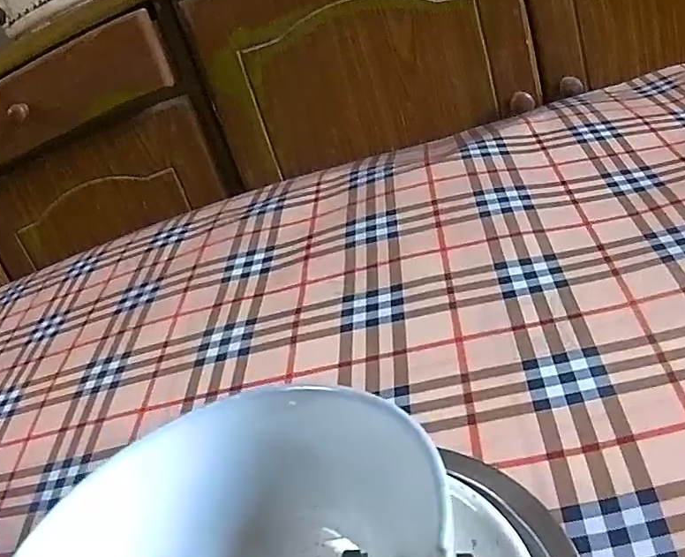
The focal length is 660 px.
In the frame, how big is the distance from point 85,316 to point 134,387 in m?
0.151

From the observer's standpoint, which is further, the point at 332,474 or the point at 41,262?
the point at 41,262

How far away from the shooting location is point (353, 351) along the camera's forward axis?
37.7 cm

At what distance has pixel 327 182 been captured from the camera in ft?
1.958

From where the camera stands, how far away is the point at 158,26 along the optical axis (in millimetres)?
700

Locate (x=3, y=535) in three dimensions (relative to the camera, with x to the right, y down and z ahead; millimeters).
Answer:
(-208, 143, 337)

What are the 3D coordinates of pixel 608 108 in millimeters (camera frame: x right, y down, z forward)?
(248, -173, 585)

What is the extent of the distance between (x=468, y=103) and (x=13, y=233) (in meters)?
0.625

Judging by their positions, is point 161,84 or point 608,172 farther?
point 161,84

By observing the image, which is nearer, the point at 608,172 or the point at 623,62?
the point at 608,172

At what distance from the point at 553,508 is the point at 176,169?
67.0 cm

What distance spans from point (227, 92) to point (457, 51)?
0.855 ft

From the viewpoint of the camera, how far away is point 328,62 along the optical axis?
0.714m

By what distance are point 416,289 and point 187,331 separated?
0.162 meters

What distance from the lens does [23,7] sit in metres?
0.826

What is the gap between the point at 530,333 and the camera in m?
0.345

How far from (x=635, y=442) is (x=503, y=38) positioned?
54.3 centimetres

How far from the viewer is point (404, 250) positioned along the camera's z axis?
0.454 meters

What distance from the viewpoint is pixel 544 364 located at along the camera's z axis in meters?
0.320

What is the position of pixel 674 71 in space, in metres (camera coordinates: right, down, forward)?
(0.343, -0.237, 0.620)

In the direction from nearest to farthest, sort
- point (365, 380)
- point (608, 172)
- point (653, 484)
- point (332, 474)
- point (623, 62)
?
point (332, 474) < point (653, 484) < point (365, 380) < point (608, 172) < point (623, 62)

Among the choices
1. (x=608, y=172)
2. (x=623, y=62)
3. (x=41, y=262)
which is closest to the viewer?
(x=608, y=172)

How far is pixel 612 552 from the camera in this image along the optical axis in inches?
8.54
